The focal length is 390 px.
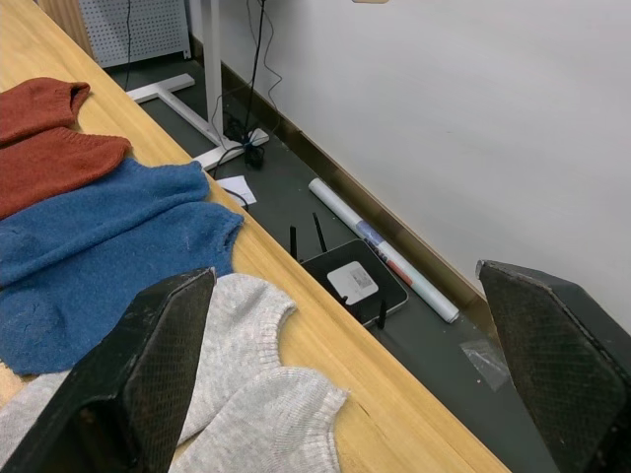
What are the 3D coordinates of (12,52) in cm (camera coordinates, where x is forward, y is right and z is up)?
(41.7, -33.5, 20.2)

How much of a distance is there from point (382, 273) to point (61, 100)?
33.09 inches

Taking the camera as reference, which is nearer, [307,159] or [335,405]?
[335,405]

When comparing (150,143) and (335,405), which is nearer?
(335,405)

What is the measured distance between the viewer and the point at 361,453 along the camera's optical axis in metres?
0.225

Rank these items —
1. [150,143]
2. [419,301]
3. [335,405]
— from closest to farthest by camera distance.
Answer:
[335,405] < [150,143] < [419,301]

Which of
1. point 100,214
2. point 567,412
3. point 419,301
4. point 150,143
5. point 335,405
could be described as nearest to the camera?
point 567,412

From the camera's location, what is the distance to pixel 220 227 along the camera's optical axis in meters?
0.298

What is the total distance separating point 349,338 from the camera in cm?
27.3

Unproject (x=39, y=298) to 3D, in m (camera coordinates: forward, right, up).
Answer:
(0.238, -0.174, -0.040)

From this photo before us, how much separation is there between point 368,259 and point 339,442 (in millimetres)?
853

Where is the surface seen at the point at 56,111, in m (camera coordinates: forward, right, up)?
(0.351, -0.240, 0.114)

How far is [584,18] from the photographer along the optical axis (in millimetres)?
558

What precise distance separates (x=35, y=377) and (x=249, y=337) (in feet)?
0.411

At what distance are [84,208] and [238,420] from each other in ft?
0.650

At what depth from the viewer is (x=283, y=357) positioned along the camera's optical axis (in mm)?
254

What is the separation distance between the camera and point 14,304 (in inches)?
9.15

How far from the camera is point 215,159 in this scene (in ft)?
4.165

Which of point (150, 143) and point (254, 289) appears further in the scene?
point (150, 143)

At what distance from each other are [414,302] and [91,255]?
3.053 feet

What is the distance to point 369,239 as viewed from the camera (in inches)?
44.30

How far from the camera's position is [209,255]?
286 mm

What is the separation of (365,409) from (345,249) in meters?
0.839
